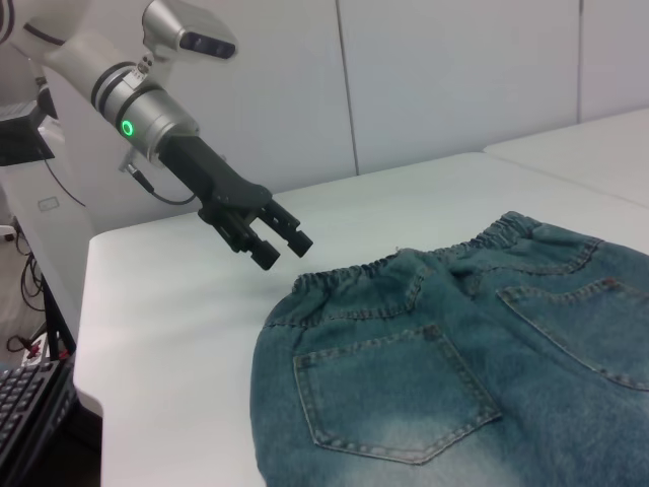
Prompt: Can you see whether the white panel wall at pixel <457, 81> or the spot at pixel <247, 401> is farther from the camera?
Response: the white panel wall at pixel <457, 81>

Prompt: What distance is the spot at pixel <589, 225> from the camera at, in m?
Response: 0.628 m

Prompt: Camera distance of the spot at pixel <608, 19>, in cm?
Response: 94.7 cm

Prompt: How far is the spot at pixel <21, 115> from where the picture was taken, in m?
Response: 1.514 m

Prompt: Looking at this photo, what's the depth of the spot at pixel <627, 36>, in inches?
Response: 38.1 in

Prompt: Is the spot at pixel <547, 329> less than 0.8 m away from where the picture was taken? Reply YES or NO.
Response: YES

